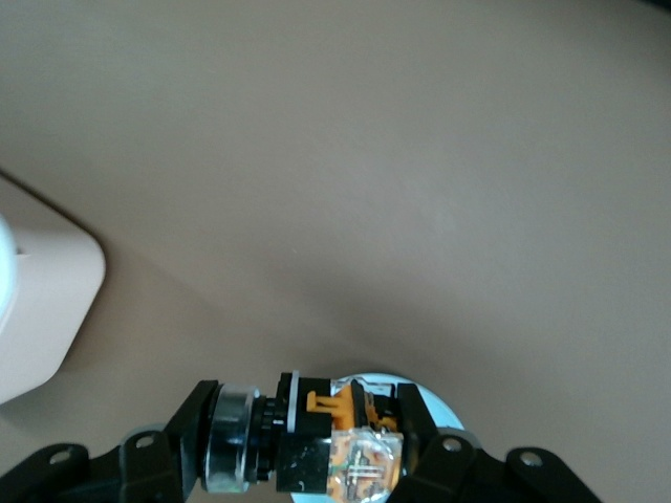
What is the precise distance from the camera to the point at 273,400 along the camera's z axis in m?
0.14

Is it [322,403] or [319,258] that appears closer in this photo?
[322,403]

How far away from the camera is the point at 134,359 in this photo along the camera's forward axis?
1.478 feet

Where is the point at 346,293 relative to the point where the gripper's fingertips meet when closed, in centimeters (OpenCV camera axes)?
(1.9, -1.9, 24.6)

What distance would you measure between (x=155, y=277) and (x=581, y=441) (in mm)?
457

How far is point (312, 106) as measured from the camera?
0.41 metres

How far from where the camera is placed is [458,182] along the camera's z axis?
39.0 centimetres

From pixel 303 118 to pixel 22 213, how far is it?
11.29 inches

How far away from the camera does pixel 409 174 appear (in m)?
0.40

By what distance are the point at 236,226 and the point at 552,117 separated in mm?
327

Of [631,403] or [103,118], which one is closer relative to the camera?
[631,403]

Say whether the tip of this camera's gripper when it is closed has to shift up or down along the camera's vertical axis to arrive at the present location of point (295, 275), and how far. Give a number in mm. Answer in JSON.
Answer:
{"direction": "up", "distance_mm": 37}

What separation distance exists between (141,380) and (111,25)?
0.40m

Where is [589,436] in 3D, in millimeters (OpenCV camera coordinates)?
(233, 170, 371)

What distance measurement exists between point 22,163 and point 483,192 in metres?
0.52

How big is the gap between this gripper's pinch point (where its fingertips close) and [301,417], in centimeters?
3.7

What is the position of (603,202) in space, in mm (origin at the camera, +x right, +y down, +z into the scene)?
(243, -46, 369)

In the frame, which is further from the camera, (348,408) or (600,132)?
(600,132)

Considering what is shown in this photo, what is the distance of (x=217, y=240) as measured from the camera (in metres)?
0.43

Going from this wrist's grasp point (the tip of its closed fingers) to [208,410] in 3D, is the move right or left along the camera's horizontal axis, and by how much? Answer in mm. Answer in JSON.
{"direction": "left", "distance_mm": 33}

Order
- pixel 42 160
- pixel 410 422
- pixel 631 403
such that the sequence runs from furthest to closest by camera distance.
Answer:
pixel 42 160, pixel 631 403, pixel 410 422

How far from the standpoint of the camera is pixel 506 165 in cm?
38.3

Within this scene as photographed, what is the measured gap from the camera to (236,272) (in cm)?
42.9

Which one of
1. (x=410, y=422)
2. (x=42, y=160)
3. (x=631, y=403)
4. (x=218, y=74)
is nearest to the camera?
(x=410, y=422)

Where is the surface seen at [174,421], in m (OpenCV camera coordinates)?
(-0.051, 0.052, 0.125)

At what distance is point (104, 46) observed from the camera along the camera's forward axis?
17.88 inches

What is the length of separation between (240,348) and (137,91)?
1.003 ft
